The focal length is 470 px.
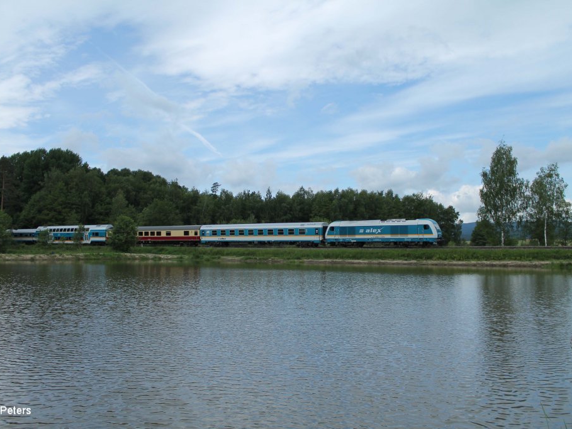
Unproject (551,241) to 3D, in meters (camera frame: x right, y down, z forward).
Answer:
(36.44, 3.69, 64.72)

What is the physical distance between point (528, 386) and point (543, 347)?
4761mm

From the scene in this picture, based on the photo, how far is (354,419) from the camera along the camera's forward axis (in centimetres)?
1135

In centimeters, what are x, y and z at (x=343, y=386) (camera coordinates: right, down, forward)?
(166, 494, 1349)

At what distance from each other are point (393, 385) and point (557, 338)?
30.6ft

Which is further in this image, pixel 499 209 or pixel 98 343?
pixel 499 209

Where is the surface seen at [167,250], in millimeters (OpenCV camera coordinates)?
(-17518, 5279, 69455)

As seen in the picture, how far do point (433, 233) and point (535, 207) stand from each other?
1794cm

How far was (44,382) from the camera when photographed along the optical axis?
13636mm

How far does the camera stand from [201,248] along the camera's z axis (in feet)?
222

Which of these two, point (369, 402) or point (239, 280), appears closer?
point (369, 402)

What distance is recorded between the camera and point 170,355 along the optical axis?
53.8ft

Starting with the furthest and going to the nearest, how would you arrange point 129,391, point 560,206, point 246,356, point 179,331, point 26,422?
1. point 560,206
2. point 179,331
3. point 246,356
4. point 129,391
5. point 26,422

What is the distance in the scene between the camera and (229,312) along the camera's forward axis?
79.9 feet

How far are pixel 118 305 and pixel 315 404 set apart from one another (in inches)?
687

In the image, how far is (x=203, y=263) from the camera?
59.0 metres

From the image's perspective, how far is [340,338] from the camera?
747 inches

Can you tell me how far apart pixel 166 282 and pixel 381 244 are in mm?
31805

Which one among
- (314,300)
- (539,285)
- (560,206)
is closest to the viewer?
(314,300)

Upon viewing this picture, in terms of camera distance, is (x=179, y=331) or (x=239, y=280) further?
(x=239, y=280)

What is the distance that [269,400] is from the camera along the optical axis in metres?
12.5

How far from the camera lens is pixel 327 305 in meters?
26.8

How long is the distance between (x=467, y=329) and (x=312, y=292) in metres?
13.0
